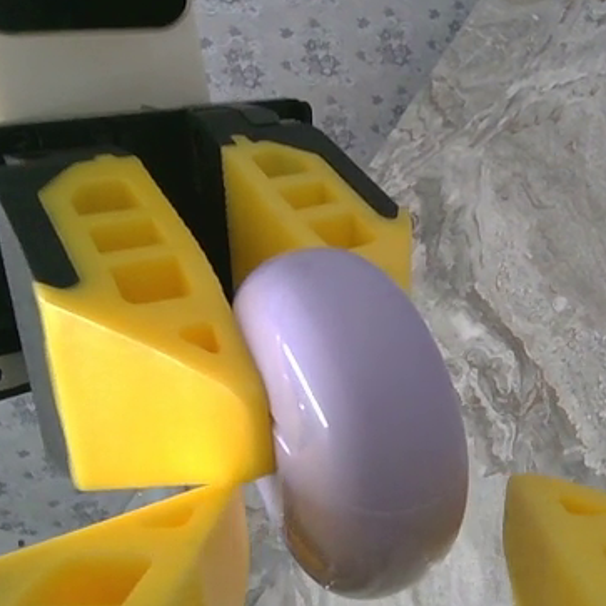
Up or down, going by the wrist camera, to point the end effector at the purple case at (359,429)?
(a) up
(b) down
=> (a)
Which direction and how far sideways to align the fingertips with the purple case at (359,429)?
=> Left: 0.002 m
